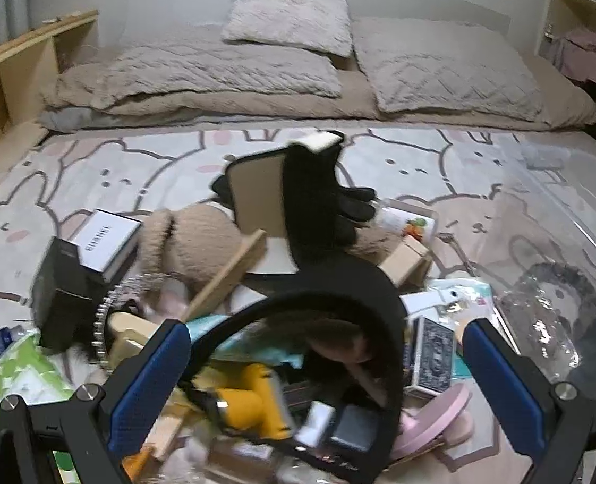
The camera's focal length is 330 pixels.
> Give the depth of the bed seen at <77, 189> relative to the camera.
53.9 centimetres.
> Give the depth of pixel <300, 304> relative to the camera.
24.9 centimetres.
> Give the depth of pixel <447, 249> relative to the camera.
48.5 centimetres.
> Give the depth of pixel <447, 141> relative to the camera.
75.5 centimetres.
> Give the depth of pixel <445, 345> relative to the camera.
33.3 centimetres.
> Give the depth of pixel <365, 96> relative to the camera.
81.7 centimetres.
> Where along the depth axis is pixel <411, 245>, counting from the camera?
39.3 centimetres.
